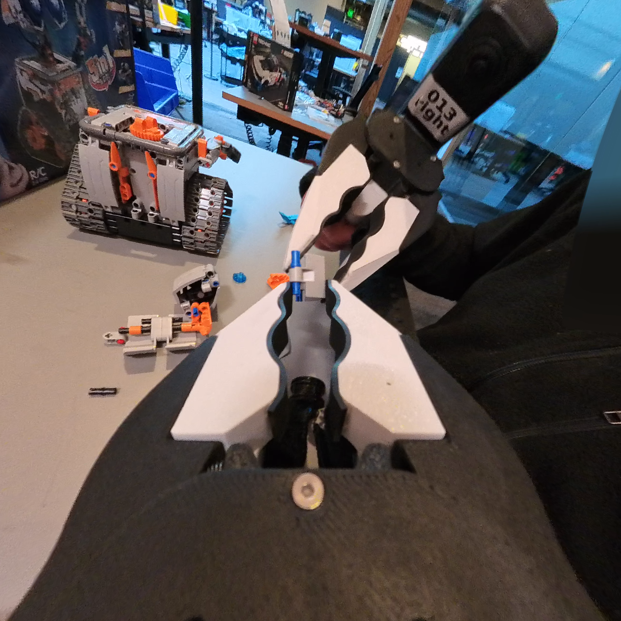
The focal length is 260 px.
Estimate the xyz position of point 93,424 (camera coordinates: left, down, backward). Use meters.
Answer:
(0.150, 0.079, -0.180)

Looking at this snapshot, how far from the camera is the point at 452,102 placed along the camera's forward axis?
172 mm

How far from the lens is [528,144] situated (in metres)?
3.470

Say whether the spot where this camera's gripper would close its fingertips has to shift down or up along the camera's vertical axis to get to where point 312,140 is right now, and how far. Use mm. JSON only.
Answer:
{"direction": "up", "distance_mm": 1010}

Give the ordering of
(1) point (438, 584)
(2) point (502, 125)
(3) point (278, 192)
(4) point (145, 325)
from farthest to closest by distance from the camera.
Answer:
(2) point (502, 125), (3) point (278, 192), (4) point (145, 325), (1) point (438, 584)

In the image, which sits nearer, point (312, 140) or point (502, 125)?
point (312, 140)

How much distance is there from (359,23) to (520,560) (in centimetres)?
718.3

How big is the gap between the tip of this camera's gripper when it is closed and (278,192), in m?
0.428

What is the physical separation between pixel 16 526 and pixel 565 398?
342 mm

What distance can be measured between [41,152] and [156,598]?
47.2cm

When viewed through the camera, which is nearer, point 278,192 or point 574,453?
point 574,453

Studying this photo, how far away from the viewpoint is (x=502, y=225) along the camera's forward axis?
0.357 m

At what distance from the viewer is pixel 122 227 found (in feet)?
0.946

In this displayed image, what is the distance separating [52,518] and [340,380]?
0.194 meters

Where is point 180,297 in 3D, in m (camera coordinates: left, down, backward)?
(0.123, -0.013, -0.247)

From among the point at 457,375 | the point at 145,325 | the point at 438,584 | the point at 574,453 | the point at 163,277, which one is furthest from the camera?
the point at 163,277

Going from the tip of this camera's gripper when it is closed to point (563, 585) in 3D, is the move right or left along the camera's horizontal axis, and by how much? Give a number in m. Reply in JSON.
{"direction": "right", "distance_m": 0.040}

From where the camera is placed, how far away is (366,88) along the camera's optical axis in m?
2.559

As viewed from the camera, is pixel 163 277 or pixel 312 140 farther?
pixel 312 140

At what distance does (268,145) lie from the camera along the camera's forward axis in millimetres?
2564

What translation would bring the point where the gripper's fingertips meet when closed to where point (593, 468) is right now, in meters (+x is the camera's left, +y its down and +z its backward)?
(-0.170, 0.111, -0.006)

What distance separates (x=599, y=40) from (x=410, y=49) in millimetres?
2410

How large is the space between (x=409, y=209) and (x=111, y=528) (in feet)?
0.690

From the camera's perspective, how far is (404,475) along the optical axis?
52 mm

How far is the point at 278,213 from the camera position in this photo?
0.459m

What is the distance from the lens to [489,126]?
3.598 metres

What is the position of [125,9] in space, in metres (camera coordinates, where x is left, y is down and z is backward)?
(0.262, -0.425, -0.368)
